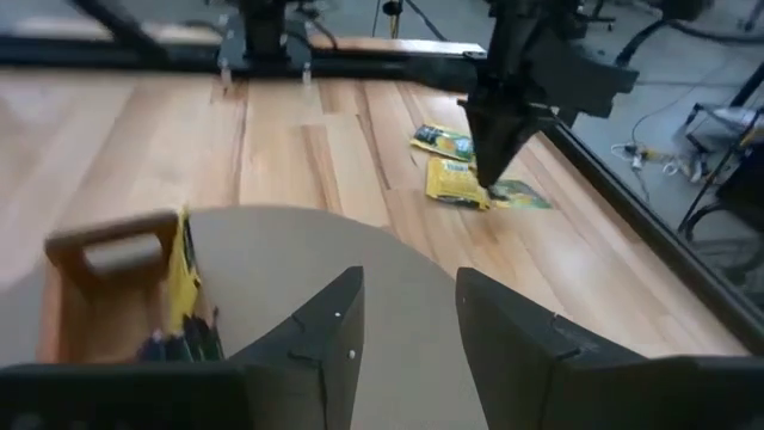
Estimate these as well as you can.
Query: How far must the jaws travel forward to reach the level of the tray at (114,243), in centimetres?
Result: 11.6
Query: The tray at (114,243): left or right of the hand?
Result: left
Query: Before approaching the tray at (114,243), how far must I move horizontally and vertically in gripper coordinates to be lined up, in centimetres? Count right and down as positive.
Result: [-17.1, 4.1]
